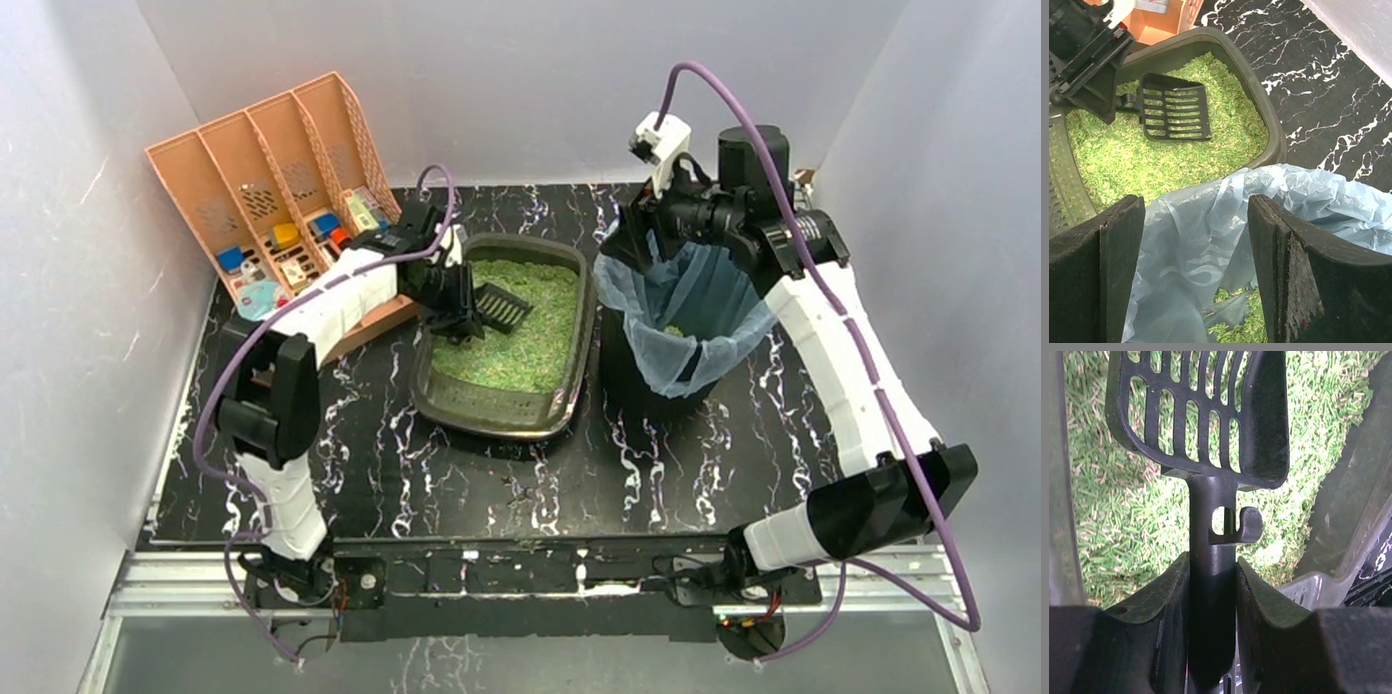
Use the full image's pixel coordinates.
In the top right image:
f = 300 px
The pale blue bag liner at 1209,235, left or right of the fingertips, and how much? Right by 14 mm
